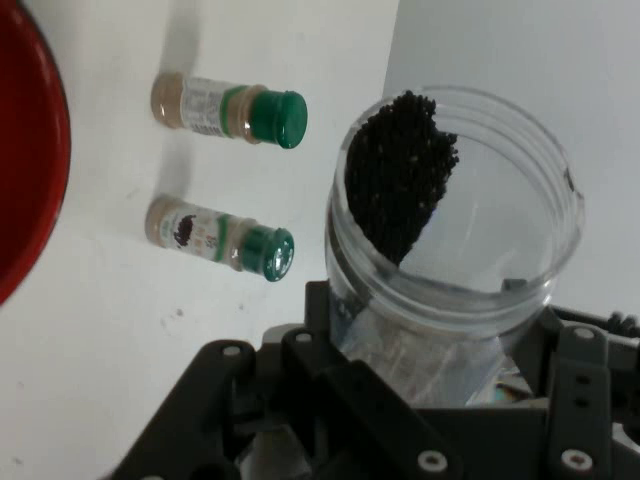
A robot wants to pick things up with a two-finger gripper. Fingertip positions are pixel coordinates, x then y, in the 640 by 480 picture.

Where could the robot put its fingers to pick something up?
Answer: [[249, 160], [261, 67]]

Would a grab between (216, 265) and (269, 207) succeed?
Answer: Yes

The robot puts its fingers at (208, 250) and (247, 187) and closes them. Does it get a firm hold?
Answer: No

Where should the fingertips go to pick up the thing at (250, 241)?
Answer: [[235, 287], [257, 204]]

